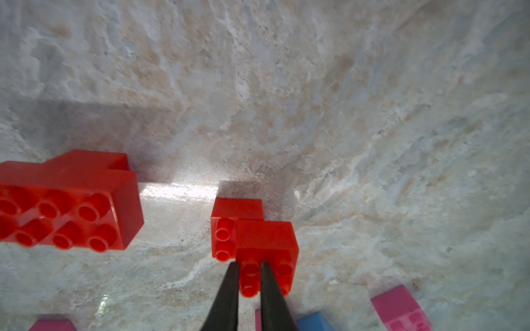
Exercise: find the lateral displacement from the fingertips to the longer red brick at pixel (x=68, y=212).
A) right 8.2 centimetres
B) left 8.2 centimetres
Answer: B
